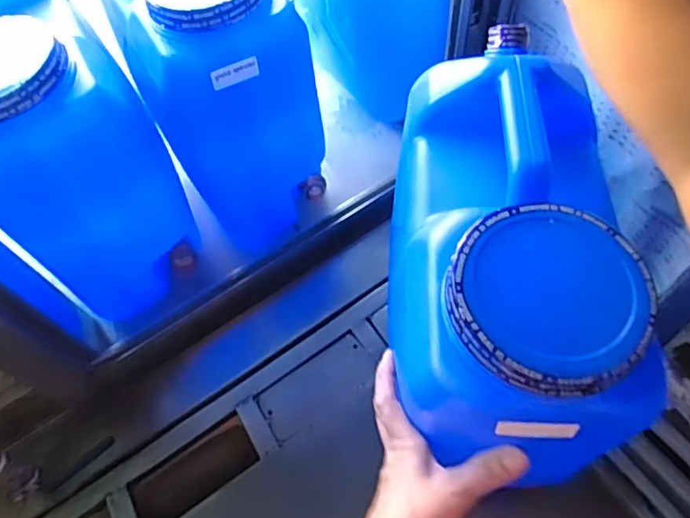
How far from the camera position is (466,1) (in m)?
0.603

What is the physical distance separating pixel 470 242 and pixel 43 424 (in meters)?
0.646

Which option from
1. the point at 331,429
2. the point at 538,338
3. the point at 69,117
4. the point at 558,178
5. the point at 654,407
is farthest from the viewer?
the point at 331,429

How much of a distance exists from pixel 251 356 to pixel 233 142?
359 mm

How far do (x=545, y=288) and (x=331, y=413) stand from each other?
1.496 ft

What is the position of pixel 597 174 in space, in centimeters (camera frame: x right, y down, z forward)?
(22.1, -7.6, 48.6)

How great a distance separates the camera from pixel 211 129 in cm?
65.4

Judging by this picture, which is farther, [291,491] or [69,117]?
[291,491]

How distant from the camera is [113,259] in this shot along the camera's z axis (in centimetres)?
71.3

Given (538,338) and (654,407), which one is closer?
(538,338)

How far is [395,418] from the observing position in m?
0.469

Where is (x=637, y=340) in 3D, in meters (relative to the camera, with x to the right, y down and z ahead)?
(0.164, 0.043, 0.326)

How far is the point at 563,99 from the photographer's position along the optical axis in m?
0.454

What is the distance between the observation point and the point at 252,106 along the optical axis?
0.611m

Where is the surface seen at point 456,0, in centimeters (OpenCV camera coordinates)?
(12.7, -29.5, 60.2)

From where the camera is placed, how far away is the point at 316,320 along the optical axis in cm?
88.6

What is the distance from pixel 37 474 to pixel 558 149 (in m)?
0.708

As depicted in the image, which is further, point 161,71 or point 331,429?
point 331,429

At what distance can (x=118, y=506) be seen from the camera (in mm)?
723

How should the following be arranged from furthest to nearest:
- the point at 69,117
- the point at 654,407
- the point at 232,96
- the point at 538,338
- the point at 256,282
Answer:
1. the point at 256,282
2. the point at 232,96
3. the point at 69,117
4. the point at 654,407
5. the point at 538,338

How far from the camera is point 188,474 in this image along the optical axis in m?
0.841

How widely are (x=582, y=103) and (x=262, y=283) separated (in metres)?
0.523

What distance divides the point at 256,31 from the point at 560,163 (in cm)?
31.7
